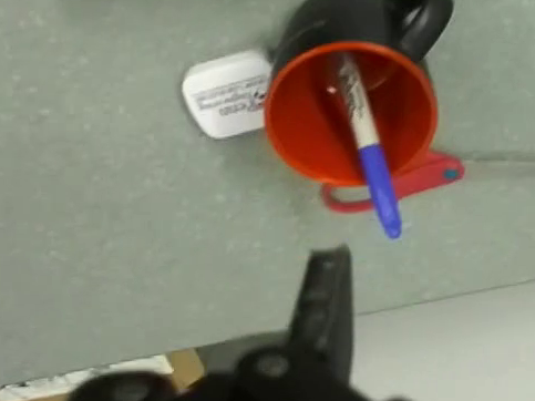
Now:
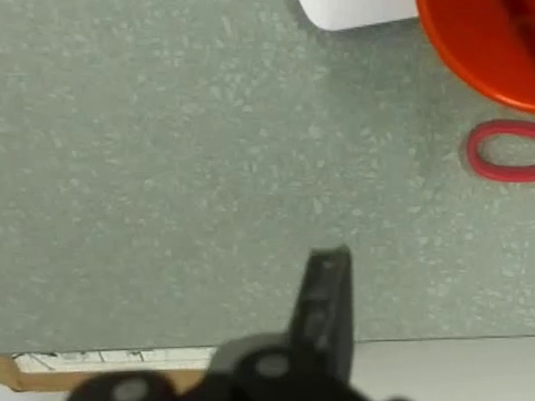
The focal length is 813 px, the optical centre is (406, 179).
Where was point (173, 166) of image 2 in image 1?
[124, 233]
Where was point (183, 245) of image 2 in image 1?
[136, 284]
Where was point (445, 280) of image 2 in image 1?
hidden
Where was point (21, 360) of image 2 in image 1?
out of view
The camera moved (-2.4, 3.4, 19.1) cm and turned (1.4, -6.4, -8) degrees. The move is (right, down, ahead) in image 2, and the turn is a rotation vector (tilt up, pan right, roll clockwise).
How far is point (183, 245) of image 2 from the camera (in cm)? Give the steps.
Match in image 1: (136, 284)
Lens distortion: small
Corrected for the turn = (136, 284) rotated by (-1.4, 6.4, 8) degrees = (220, 269)
Shift in x = 220 - 183 = 37 px
Pixels from centre = 220 - 406 = -186 px
Depth = (focal length × move right - pixels from centre × move ahead) / shift = (813 × (-2.4) - (-186) × 19.1) / 37 = (-1951.2 - (-3552.6)) / 37 = 1601.4 / 37 = 43.3 cm
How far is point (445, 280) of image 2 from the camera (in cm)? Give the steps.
Match in image 1: hidden, so can't triangulate
Depth ≈ 41.7 cm
